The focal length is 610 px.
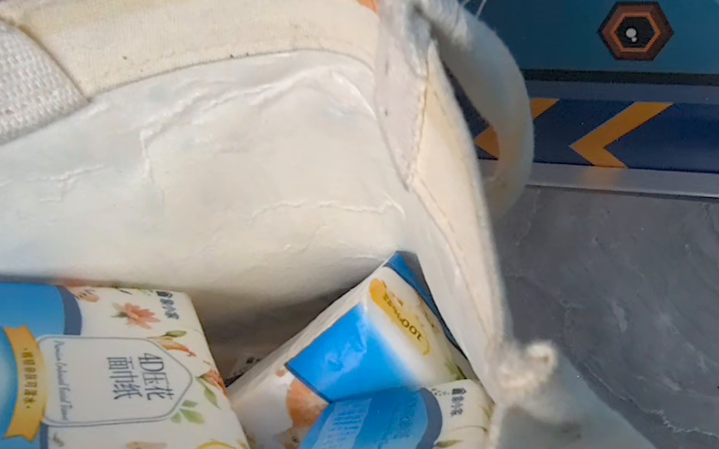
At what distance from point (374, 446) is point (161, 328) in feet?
0.35

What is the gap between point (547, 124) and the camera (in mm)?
479

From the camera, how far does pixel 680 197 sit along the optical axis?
0.43m

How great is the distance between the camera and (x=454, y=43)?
0.487ft

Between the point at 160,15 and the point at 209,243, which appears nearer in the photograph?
the point at 160,15

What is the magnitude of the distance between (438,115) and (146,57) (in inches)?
4.61

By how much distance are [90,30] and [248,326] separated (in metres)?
0.14

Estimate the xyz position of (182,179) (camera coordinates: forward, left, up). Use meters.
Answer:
(0.245, 0.058, 0.013)

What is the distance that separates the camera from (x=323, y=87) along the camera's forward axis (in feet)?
0.68

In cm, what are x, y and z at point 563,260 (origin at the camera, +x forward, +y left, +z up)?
(43.9, -15.1, -2.4)

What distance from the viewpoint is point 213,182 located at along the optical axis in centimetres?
24.6

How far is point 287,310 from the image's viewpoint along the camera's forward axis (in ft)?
0.99

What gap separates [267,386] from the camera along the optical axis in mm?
241

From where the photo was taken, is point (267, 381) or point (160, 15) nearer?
point (160, 15)

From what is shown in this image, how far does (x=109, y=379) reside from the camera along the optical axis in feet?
0.73

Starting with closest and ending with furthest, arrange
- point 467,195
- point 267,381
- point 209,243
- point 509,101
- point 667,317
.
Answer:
point 467,195
point 509,101
point 267,381
point 209,243
point 667,317

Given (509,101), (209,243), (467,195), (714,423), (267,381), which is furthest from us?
(714,423)

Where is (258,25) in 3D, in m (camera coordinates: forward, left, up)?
(0.199, 0.025, 0.051)

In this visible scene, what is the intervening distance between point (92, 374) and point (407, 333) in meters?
0.10

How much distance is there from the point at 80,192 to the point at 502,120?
152 millimetres

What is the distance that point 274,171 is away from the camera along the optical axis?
0.786ft

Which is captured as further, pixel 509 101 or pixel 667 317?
pixel 667 317

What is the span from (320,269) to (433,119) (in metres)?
0.16
